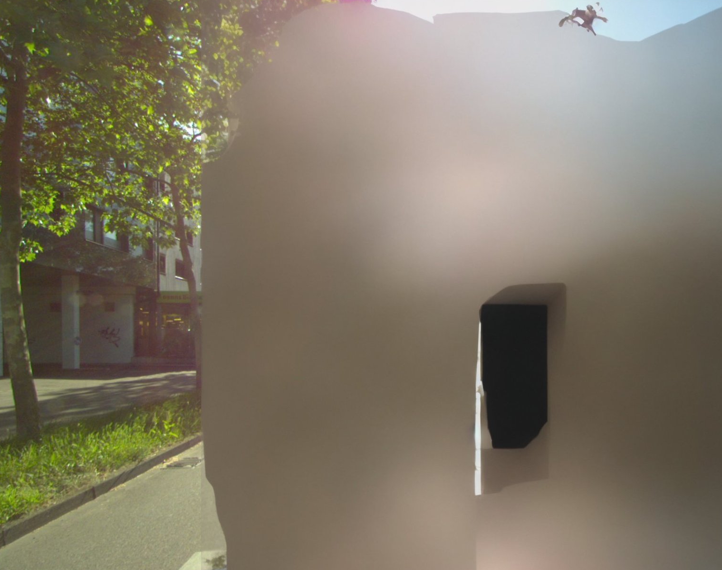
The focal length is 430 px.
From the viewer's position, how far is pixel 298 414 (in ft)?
32.2

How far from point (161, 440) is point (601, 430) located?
22.9 feet

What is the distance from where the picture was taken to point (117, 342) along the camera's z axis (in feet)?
82.6

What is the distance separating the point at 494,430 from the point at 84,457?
582 centimetres

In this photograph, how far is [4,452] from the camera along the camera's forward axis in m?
6.43

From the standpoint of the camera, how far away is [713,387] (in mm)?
6479

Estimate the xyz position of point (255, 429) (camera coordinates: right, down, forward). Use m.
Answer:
(-1.96, 2.79, 8.44)

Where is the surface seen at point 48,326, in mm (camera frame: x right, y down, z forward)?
(-16210, 2391, 25571)

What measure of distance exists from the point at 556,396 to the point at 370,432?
570 cm

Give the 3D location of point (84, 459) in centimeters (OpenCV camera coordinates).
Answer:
(-326, 212, 553)

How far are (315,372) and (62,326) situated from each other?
557 inches

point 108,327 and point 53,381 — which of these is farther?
point 108,327

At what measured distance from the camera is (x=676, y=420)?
21.3 ft

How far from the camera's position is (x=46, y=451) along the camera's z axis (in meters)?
5.70

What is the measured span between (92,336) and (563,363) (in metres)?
24.0

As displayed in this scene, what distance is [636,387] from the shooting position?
872 cm

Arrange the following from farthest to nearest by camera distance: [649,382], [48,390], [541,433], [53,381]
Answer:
[53,381]
[48,390]
[649,382]
[541,433]

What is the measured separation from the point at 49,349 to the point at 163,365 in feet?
20.0

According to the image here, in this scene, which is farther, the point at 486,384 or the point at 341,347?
the point at 341,347

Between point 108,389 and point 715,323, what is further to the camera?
point 108,389

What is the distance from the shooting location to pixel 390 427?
7.78 metres

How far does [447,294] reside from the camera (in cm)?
5417

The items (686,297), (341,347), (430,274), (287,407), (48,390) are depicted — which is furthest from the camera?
(430,274)
